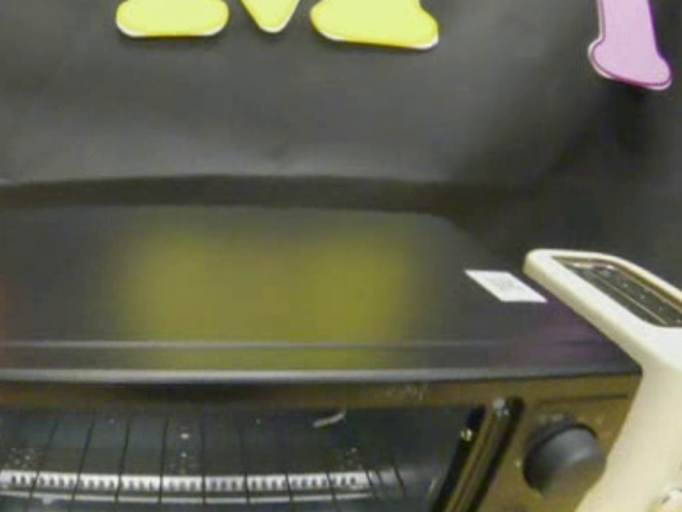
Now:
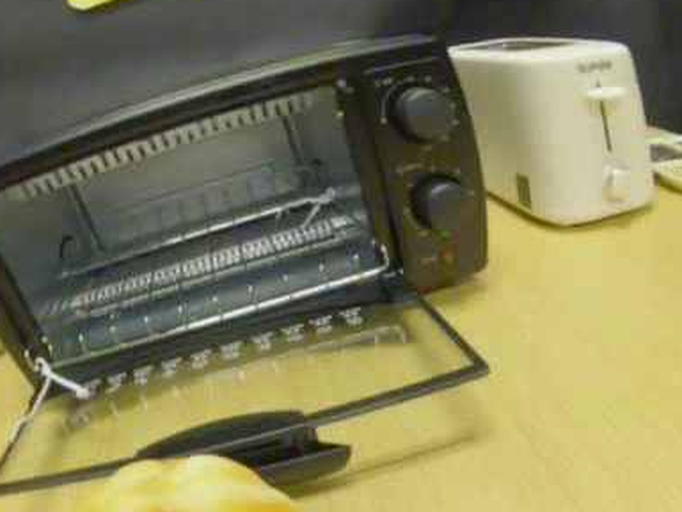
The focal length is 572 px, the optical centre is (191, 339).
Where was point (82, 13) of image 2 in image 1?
[127, 39]
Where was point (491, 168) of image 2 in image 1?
hidden
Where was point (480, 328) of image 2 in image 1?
out of view
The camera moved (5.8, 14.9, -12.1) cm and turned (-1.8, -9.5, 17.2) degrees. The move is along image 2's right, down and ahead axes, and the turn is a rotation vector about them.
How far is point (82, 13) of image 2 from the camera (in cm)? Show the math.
In image 1: (127, 39)
Lens distortion: too large to triangulate
Depth ≈ 61.4 cm
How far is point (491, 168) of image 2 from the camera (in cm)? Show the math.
In image 1: hidden, so can't triangulate
Depth ≈ 43.2 cm
